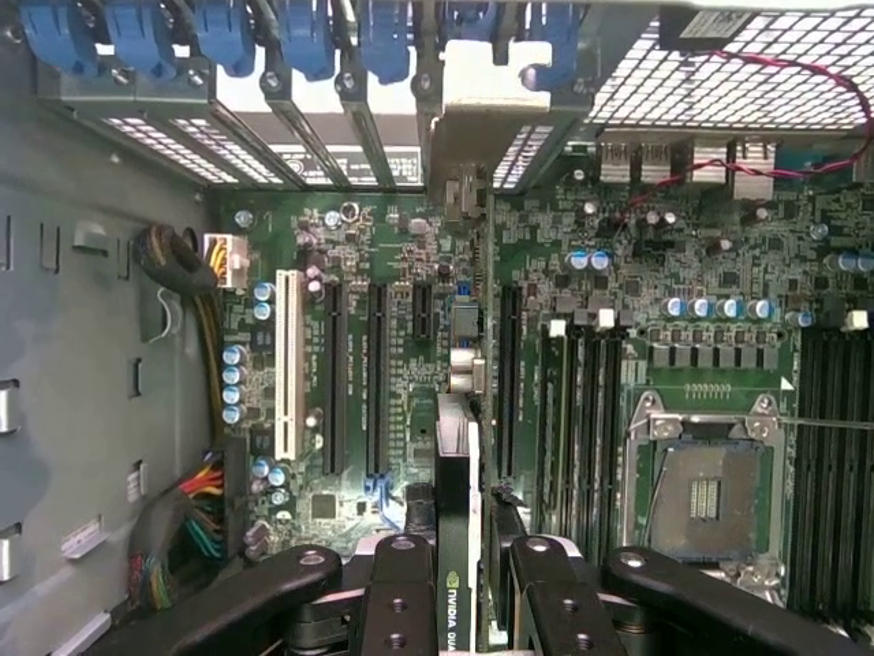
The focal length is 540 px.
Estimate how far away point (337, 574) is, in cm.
9.7
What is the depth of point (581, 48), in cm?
13.8
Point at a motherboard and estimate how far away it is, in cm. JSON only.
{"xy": [653, 324], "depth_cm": 25.3}
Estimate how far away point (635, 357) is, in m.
0.253
